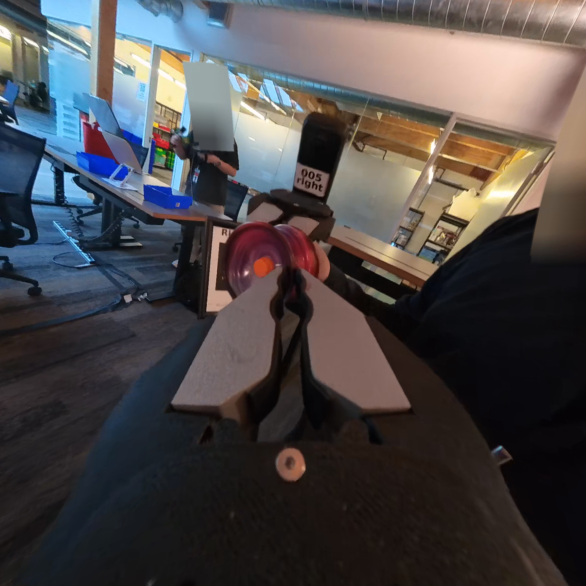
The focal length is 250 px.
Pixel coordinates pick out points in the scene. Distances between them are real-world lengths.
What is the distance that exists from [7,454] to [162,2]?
5.36m

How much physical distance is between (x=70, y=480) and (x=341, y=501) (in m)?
1.43

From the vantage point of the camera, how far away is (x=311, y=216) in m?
0.26

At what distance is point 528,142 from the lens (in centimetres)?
245.7

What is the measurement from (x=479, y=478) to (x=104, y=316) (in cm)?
216.7

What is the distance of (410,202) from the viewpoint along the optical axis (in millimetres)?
2785

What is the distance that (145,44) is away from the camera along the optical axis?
4217 mm

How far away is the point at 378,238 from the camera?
3108 mm

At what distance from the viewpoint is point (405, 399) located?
0.07m

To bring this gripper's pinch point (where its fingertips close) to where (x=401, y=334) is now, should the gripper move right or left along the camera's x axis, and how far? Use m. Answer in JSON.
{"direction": "right", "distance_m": 0.171}

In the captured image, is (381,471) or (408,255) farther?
(408,255)

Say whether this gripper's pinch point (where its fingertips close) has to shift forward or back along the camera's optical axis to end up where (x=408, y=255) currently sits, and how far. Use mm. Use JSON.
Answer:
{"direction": "forward", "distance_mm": 1326}

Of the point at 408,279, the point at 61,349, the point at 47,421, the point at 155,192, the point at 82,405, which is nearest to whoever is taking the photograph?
the point at 408,279

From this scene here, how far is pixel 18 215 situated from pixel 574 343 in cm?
233.0

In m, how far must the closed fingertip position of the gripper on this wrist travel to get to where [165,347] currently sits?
1.81

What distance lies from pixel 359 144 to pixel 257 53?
187.7cm

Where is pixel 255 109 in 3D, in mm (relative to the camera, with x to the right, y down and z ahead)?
(-565, -2758, 3688)

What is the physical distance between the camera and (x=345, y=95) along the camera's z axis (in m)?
3.33

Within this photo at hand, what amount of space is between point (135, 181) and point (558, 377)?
9.188 ft

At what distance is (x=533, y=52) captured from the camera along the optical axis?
208.2 centimetres

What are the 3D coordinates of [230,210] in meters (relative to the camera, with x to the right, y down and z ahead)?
(-0.799, -1.048, 3.132)

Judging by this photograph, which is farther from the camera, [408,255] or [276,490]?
[408,255]

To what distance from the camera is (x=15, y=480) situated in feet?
2.96

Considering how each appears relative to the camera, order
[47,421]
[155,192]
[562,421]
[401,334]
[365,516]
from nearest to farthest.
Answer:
[365,516], [562,421], [401,334], [47,421], [155,192]

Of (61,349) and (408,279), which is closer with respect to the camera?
(408,279)

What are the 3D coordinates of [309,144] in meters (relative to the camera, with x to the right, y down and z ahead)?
(0.017, -0.152, 0.251)

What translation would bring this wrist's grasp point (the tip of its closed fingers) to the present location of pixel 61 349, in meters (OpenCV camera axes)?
(-1.319, 0.340, 1.250)
